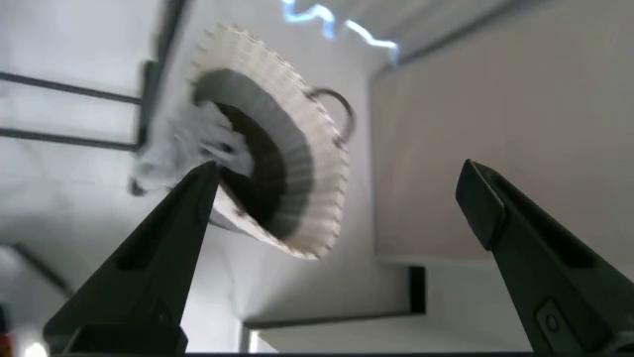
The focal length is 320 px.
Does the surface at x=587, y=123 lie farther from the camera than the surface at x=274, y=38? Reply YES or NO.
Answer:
NO
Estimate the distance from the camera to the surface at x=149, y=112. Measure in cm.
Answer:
78.9
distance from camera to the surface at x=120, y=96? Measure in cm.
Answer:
91.5
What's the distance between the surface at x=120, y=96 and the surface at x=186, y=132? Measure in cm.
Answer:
60.1
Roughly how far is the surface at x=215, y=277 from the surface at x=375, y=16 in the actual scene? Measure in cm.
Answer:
115.1
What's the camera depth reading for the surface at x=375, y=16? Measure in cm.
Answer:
128.9
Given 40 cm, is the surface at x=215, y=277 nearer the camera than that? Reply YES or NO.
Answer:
NO
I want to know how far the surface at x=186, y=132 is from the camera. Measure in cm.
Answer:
47.3
